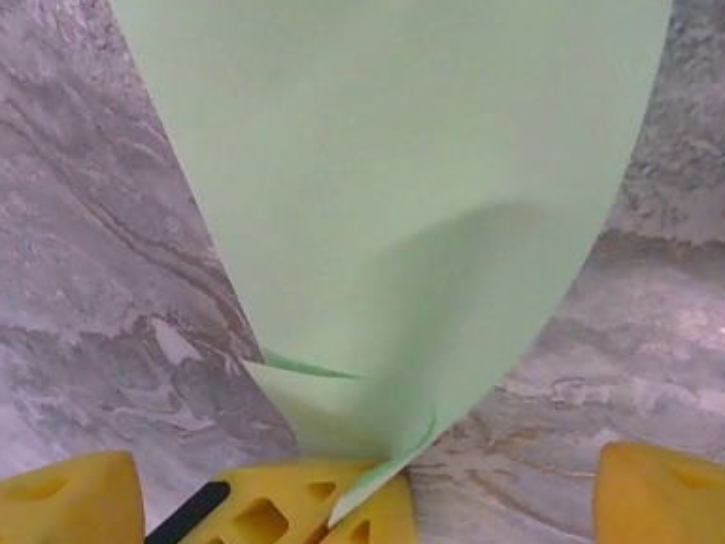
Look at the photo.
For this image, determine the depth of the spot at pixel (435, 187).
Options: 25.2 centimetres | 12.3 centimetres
12.3 centimetres
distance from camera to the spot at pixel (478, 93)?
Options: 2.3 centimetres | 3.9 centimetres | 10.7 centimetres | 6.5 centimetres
10.7 centimetres
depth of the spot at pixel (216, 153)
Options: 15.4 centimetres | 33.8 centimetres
15.4 centimetres
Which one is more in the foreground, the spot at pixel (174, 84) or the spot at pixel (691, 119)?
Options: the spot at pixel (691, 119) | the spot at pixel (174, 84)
the spot at pixel (691, 119)
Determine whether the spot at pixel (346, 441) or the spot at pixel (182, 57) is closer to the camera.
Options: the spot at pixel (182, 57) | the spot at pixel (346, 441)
the spot at pixel (182, 57)
